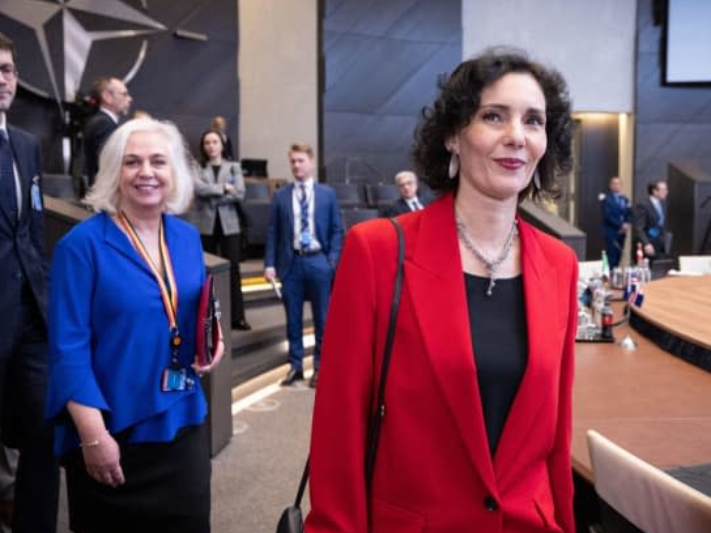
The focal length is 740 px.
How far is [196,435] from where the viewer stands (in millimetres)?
2004

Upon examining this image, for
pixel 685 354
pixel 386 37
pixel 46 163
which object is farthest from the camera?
pixel 386 37

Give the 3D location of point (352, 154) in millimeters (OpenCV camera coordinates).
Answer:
(-50, -1697, 11151)

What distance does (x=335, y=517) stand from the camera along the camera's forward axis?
1.22m

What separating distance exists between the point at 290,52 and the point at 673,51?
20.4ft

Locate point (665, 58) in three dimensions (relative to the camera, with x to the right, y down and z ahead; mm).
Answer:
(5093, -3421, 12018)

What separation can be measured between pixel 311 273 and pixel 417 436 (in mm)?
4019

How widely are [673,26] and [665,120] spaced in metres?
1.50

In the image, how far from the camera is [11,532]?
2894 mm

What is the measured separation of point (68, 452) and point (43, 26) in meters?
7.30

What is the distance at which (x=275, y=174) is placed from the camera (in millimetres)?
11081

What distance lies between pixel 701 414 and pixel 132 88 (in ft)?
27.1

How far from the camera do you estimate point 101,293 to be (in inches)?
72.8

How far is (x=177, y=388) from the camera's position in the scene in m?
1.91

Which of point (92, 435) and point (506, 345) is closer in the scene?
point (506, 345)

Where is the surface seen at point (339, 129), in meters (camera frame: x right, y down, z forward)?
(-0.25, -2.07, 11.11)

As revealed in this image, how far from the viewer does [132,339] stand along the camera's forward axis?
1851 millimetres

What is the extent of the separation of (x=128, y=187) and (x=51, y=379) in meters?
0.52

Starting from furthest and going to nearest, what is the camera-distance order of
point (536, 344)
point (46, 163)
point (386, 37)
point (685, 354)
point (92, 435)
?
point (386, 37), point (46, 163), point (685, 354), point (92, 435), point (536, 344)

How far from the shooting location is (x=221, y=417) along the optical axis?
391 centimetres

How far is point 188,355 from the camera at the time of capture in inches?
76.9

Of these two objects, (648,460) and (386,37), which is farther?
(386,37)

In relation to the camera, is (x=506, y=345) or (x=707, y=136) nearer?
(x=506, y=345)
